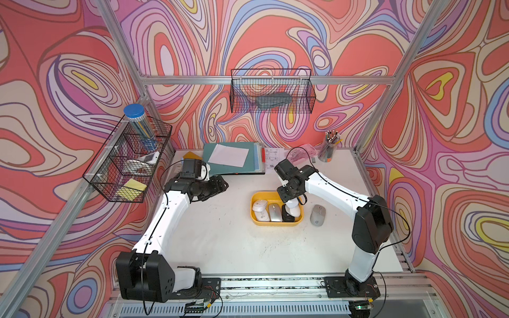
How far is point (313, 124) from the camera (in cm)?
114.1
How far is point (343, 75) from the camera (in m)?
0.917
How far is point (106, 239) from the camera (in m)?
0.730
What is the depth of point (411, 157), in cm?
83.7
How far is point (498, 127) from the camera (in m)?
0.535
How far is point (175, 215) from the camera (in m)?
0.499
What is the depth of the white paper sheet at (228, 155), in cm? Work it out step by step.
Opposite edges: (211, 152), (246, 158)
True size ≈ 21.0 cm
Size in pixels = √((246 - 211)² + (158 - 152)²) = 36 px
Focal length ≈ 190 px
Distance from the camera = focal length × true size / size in pixels = 190 × 21.0 / 36 = 110.8 cm
